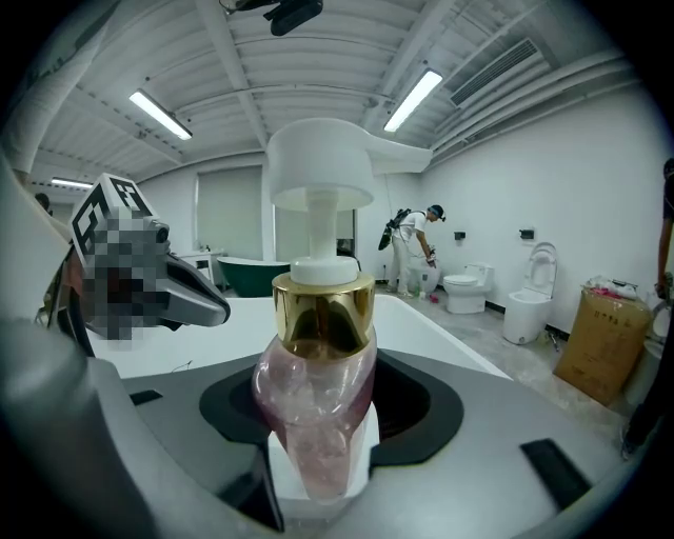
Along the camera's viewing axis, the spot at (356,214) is 10.1 feet out.
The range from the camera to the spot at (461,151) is 6.1 feet.
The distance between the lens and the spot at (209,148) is 6.9 feet.
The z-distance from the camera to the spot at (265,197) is 9.1 feet.
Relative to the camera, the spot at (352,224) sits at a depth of 10.6 feet.
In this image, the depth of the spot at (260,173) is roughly 8.9 feet.
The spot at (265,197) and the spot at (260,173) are 1.8 feet apart.
